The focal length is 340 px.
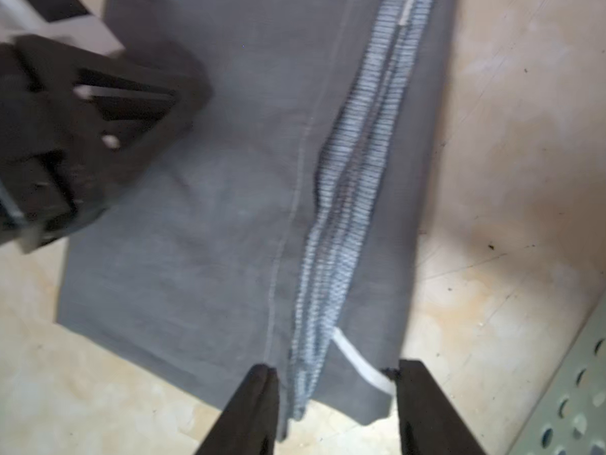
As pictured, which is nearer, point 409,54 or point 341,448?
point 409,54

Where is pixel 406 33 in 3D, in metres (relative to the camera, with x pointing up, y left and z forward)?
(0.094, -0.054, 0.167)

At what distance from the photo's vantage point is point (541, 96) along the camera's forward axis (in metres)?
0.160

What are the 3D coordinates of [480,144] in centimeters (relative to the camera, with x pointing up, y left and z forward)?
(4.1, -9.3, 16.9)

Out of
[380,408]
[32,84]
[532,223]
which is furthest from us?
[380,408]

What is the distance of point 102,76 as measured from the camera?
0.508 feet

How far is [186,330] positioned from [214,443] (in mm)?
147

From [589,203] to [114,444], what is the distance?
318mm

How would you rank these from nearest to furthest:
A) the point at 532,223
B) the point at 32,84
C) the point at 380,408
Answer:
the point at 32,84 → the point at 532,223 → the point at 380,408

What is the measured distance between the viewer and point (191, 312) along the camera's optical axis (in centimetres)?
20.5

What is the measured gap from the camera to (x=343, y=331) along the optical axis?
0.623 ft

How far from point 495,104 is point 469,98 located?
13 mm

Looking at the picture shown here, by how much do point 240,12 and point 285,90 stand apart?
0.164ft

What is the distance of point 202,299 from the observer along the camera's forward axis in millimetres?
201

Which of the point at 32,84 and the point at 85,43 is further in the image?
the point at 85,43

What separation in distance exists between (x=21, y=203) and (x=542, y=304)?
22.6 cm

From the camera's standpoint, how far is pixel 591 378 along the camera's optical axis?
0.137 metres

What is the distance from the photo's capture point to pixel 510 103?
6.46 inches

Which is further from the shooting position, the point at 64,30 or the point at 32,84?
the point at 64,30

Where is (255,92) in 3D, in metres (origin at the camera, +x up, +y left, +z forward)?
(0.067, 0.025, 0.177)

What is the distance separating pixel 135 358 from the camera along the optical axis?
225 mm

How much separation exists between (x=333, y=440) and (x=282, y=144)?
157mm

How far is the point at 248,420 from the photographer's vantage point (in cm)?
7.6
